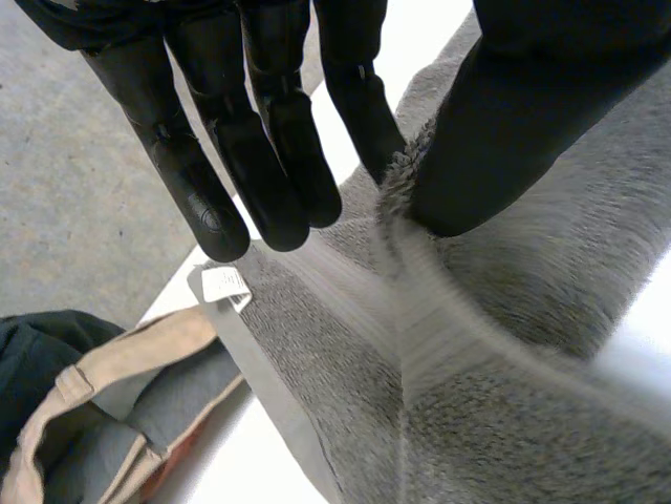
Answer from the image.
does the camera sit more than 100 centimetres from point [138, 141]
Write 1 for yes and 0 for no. 0
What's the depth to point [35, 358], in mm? 260 millimetres from the camera.
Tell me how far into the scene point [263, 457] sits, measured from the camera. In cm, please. Approximately 25.1 centimetres.
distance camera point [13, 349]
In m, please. Somewhere near 0.258 metres.
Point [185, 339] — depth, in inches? Close to 10.6 inches.
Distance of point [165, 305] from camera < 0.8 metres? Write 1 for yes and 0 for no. 1
